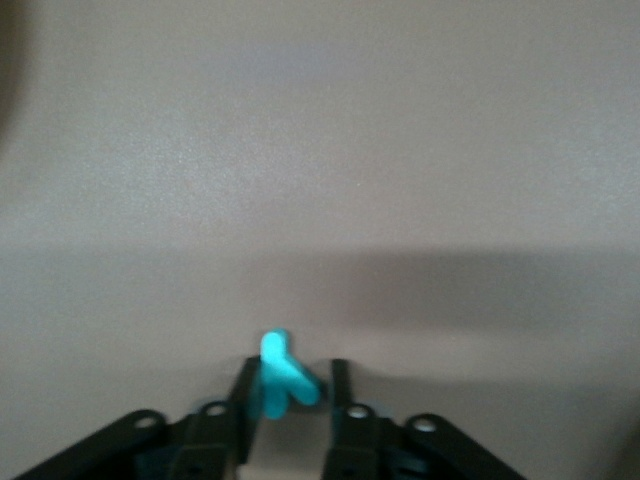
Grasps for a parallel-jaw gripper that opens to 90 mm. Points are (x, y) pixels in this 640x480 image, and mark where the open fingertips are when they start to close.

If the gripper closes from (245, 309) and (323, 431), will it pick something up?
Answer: Yes

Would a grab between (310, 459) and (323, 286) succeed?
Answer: No

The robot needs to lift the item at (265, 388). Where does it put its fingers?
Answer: [[276, 455], [289, 283]]

